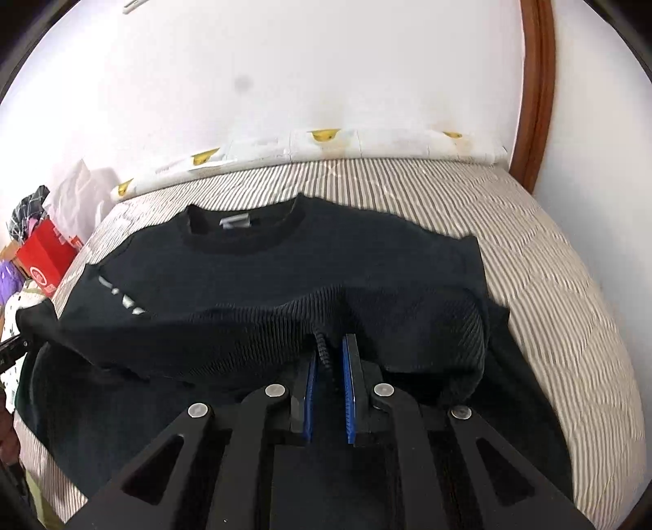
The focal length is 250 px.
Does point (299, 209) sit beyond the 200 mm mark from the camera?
yes

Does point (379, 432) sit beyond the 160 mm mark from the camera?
no

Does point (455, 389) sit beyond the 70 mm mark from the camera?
yes

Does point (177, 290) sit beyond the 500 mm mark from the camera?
no

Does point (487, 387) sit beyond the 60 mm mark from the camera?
yes

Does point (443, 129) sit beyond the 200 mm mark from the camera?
yes

